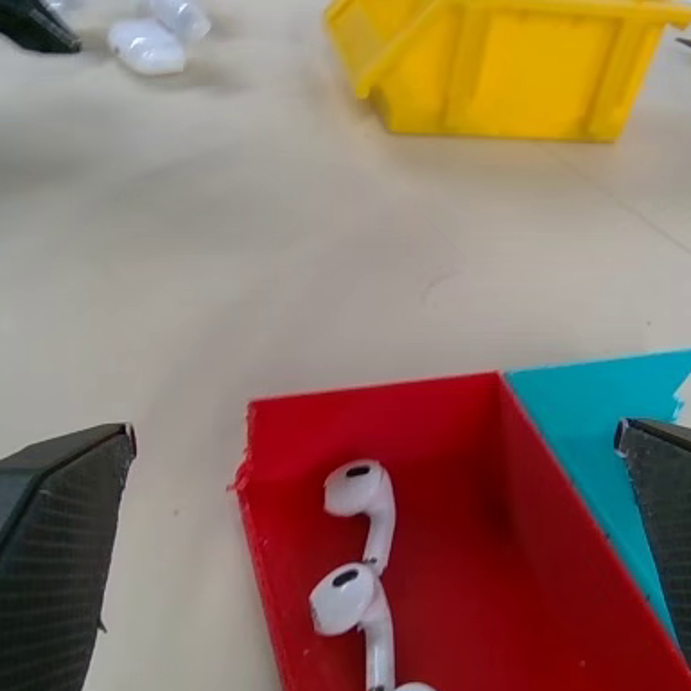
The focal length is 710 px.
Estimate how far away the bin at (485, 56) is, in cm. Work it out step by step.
Real size ≈ 17.6 cm
Endpoints: (340, 56), (652, 56)
Size in pixels = 652 - 340 = 312 px
Depth = focal length × real size / size in pixels = 710 × 17.6 / 312 = 40.1 cm
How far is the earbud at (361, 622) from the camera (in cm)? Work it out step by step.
Real size ≈ 2.7 cm
Endpoints: (325, 577), (394, 664)
Size in pixels = √((394 - 325)² + (664 - 577)²) = 111 px
Depth = focal length × real size / size in pixels = 710 × 2.7 / 111 = 17.3 cm
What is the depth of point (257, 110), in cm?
41.0
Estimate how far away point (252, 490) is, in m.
0.206
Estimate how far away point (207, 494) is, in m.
0.208
